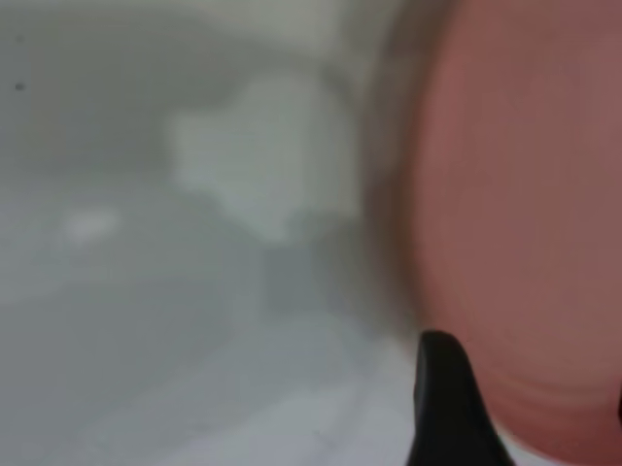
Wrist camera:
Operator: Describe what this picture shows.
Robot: A blurry close-up shows a rounded pinkish-red object on a pale, greyish surface with soft shadows, and a dark gripper finger at the bottom edge.
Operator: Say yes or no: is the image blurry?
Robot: Yes, the image is blurry.
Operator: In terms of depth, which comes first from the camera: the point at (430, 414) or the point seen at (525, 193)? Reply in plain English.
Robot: Pretty sure it's the point at (430, 414).
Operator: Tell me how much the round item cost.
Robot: I can't tell its price from the photo.
